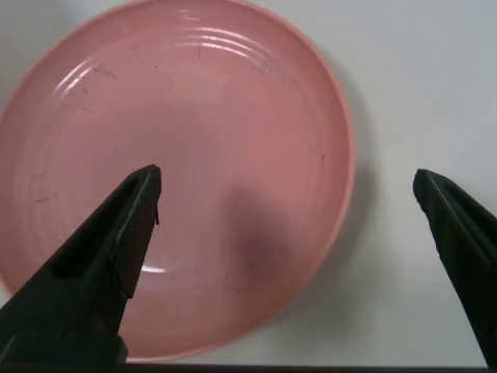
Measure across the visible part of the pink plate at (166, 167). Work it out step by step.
Real size ~ 18.6 cm
Edge pixels: (18, 88), (327, 252)
Apparent size = sqrt((327 - 18)**2 + (252 - 88)**2) = 350 px
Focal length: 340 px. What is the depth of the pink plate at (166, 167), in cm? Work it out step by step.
Distance = focal length * real size / apparent size = 340 * 18.6 / 350 = 18.1 cm
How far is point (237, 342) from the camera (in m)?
0.162
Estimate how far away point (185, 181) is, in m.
0.191
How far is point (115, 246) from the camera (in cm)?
8.7
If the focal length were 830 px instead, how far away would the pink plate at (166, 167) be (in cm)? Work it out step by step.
Distance = focal length * real size / apparent size = 830 * 18.6 / 350 = 44.1 cm
